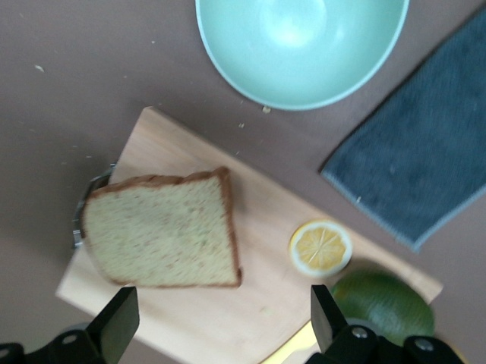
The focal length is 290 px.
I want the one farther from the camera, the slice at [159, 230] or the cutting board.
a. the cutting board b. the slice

a

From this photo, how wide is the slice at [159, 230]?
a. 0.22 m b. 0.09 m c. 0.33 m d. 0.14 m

d

